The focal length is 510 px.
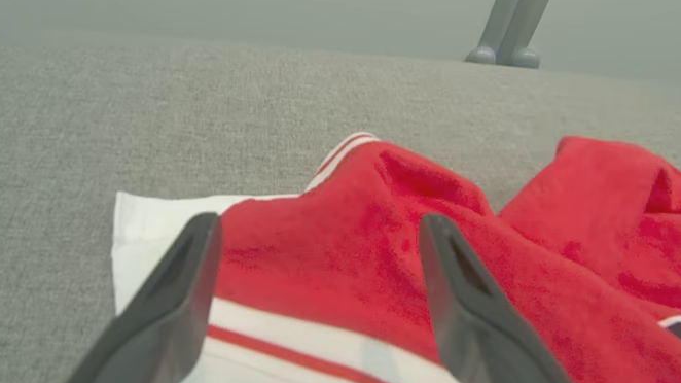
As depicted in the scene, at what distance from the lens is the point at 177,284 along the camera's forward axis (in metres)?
0.084

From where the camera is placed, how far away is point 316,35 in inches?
24.42

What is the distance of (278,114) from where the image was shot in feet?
0.823

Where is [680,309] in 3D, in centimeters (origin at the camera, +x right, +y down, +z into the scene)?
(11.1, 3.9, 17.0)

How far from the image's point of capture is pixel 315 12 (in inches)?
23.69

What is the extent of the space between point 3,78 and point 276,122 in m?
0.140

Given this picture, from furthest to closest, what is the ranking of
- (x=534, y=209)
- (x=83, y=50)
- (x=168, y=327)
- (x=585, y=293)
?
(x=83, y=50) → (x=534, y=209) → (x=585, y=293) → (x=168, y=327)

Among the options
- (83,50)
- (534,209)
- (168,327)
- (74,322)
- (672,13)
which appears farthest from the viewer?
(672,13)

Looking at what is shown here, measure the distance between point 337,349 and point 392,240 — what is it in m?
0.034

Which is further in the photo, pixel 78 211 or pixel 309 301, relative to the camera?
pixel 78 211

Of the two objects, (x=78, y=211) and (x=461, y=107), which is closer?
(x=78, y=211)

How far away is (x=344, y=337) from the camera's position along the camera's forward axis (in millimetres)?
129

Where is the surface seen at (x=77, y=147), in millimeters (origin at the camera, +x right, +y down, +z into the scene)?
(-113, -19, 209)

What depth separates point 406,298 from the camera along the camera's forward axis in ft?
0.445

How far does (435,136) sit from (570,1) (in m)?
0.498

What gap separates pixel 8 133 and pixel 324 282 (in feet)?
0.542

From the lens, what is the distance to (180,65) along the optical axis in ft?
0.907

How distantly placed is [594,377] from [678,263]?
4.17 inches

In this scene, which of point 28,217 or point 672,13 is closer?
point 28,217

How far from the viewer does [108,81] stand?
0.253 meters

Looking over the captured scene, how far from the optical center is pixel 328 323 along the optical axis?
132 millimetres

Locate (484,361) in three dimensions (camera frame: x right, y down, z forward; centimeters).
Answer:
(2.1, 2.5, 7.6)

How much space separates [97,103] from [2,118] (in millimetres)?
41
